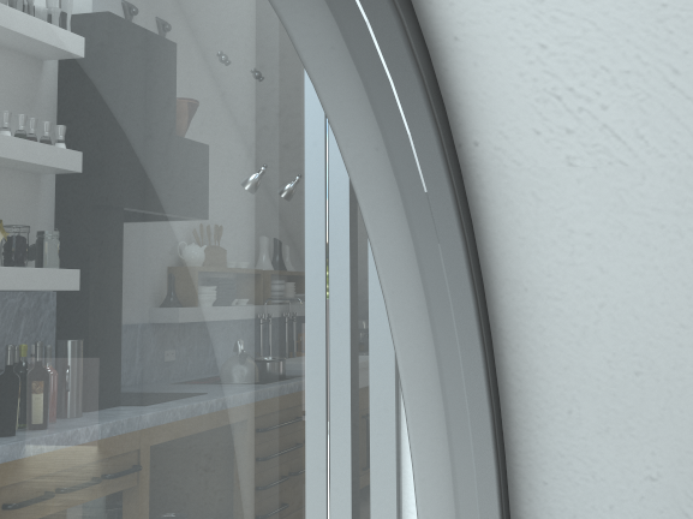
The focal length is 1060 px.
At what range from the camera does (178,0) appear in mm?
33080

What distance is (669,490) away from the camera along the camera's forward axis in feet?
3.62

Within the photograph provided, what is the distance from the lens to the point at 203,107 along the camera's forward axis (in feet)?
110

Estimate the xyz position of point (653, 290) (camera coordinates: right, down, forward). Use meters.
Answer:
(0.30, 0.03, 1.01)

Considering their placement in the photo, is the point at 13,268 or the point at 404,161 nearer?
the point at 404,161

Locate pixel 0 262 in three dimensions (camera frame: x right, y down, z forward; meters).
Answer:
(-10.76, 0.05, 34.42)

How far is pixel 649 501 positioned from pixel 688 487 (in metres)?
0.04

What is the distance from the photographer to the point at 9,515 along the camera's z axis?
108 feet

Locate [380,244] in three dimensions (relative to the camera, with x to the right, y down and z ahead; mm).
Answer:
(466, -209, 14647)

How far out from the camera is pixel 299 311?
103 feet

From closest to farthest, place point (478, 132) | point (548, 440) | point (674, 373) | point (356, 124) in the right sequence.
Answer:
1. point (478, 132)
2. point (674, 373)
3. point (548, 440)
4. point (356, 124)

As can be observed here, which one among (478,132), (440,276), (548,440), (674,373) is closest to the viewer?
(478,132)

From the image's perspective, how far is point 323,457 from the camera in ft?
91.5

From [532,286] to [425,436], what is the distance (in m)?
12.7

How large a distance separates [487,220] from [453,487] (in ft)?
39.7

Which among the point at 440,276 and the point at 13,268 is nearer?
the point at 440,276

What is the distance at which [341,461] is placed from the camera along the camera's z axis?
49.5 ft

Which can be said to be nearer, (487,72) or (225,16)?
(487,72)

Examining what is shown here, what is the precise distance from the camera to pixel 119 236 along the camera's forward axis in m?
34.0

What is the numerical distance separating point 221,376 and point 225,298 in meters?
2.36

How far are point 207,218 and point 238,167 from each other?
5.94 feet

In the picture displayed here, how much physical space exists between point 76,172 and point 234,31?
6831 millimetres

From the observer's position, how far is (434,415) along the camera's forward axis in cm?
1340
